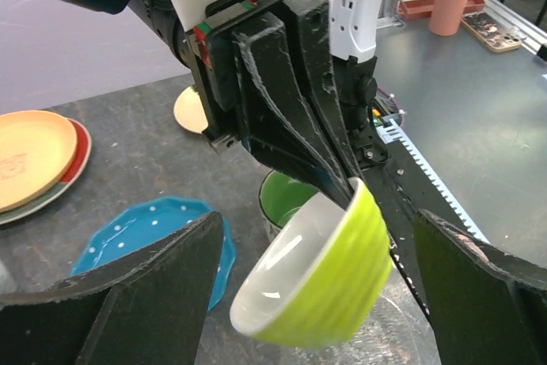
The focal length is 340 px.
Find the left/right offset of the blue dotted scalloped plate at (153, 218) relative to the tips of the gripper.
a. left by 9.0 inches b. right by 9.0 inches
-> a. left by 9.0 inches
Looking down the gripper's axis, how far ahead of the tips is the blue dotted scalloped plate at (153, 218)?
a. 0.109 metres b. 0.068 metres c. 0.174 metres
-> c. 0.174 metres
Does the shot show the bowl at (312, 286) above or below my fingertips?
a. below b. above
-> a. below
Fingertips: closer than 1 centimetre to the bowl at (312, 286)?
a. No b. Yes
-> a. No
